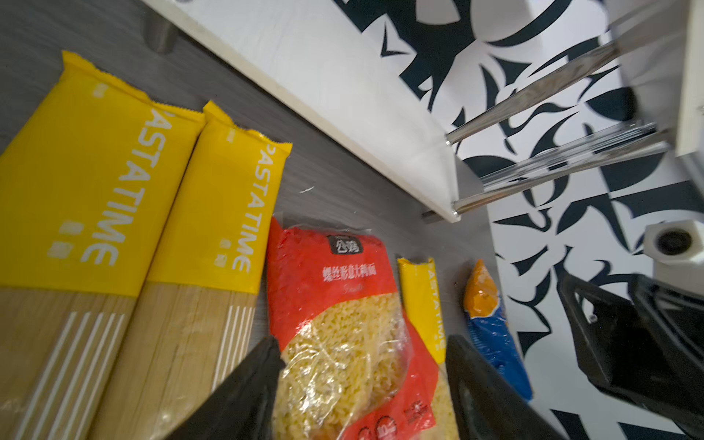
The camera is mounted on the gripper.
Carrying the red spaghetti pack @ (358, 379) to the yellow PASTATIME pack @ (211, 251) means a horizontal move to the left in the frame.
The answer for where the red spaghetti pack @ (358, 379) is vertically in the image relative to the yellow PASTATIME pack @ (211, 251) is down.
